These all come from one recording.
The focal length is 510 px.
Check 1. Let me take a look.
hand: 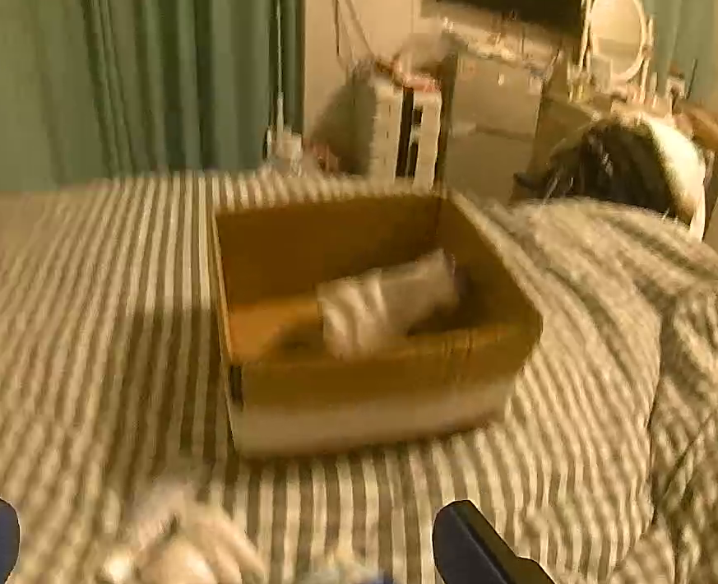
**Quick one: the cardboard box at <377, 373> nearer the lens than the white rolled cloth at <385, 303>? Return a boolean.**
true

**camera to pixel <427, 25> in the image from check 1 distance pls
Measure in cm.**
205 centimeters

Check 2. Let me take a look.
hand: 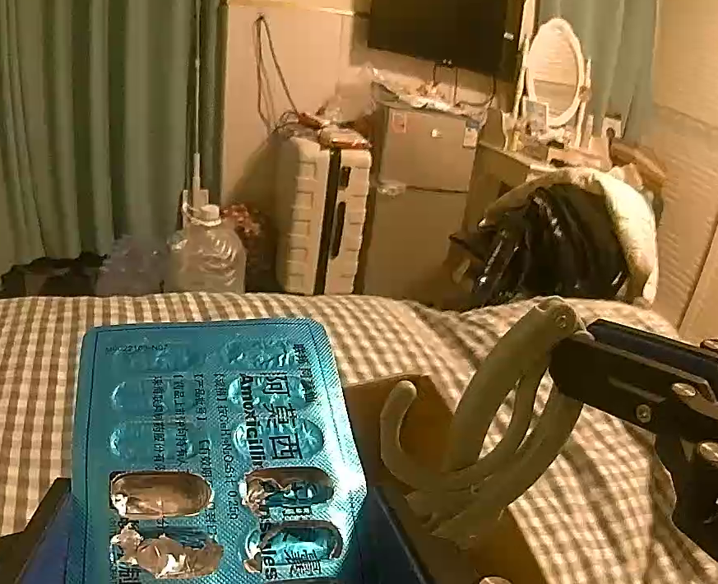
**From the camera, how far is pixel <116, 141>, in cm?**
187 centimeters

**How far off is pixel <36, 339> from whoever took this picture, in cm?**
45 centimeters

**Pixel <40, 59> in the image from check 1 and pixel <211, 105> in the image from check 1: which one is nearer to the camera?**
pixel <40, 59> in the image from check 1

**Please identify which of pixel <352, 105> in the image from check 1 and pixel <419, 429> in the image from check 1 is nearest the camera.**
pixel <419, 429> in the image from check 1

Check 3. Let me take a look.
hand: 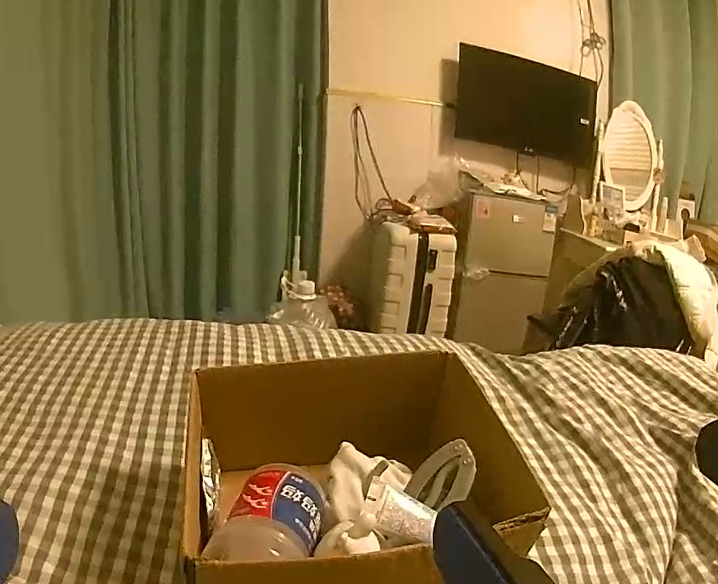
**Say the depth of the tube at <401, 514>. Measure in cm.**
29 centimeters

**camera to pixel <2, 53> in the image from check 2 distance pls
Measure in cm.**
146 centimeters

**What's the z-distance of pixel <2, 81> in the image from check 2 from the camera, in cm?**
151 centimeters

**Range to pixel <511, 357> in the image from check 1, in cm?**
34 centimeters

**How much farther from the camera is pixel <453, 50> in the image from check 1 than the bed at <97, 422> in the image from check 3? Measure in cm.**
144 centimeters

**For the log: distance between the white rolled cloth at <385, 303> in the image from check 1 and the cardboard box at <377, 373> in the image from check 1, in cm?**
11 centimeters

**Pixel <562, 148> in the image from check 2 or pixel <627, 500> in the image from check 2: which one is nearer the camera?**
pixel <627, 500> in the image from check 2

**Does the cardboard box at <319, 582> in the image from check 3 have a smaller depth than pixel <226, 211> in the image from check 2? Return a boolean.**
true

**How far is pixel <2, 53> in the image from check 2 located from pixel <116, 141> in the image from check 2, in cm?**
63 centimeters

